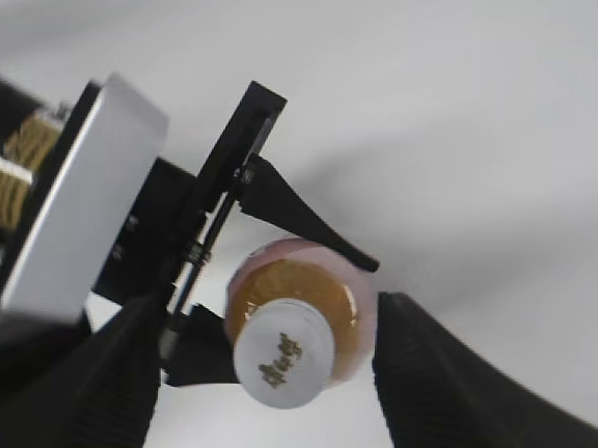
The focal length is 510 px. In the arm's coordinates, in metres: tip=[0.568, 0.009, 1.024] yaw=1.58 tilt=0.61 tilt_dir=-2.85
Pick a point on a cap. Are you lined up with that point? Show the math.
Cap: at (286, 345)
Spot straight below the gripper: (284, 326)
Gap right in the picture ≈ 0.001 m
Gap up in the picture ≈ -0.006 m
Picture right, in the arm's axes = (cos(yaw), sin(yaw)) = (cos(1.58), sin(1.58)) = (-0.009, 1.000)
Picture up, in the arm's axes = (-sin(yaw), cos(yaw)) = (-1.000, -0.009)
Move = gap right × picture right + gap up × picture up = 0.001 × (-0.009, 1.000) + (-0.006) × (-1.000, -0.009) = (0.006, 0.001) m
Goal = tip + move = (0.568, 0.009) + (0.006, 0.001) = (0.574, 0.010) m
Distance to move = √(0.006² + 0.001²) = 0.006 m
Lined up (within 0.02 m)? 0.006 < 0.02, so yes
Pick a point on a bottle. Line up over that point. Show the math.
Bottle: at (302, 307)
Spot straight below the gripper: (284, 326)
Gap right in the picture ≈ 0.004 m
Gap up in the picture ≈ 0.005 m
Picture right, in the arm's axes = (cos(yaw), sin(yaw)) = (cos(1.58), sin(1.58)) = (-0.009, 1.000)
Picture up, in the arm's axes = (-sin(yaw), cos(yaw)) = (-1.000, -0.009)
Move = gap right × picture right + gap up × picture up = 0.004 × (-0.009, 1.000) + 0.005 × (-1.000, -0.009) = (-0.005, 0.004) m
Goal = tip + move = (0.568, 0.009) + (-0.005, 0.004) = (0.563, 0.013) m
Distance to move = √((-0.005)² + 0.004²) = 0.006 m
Already lined up (within 0.02 m)? 0.006 < 0.02, so yes
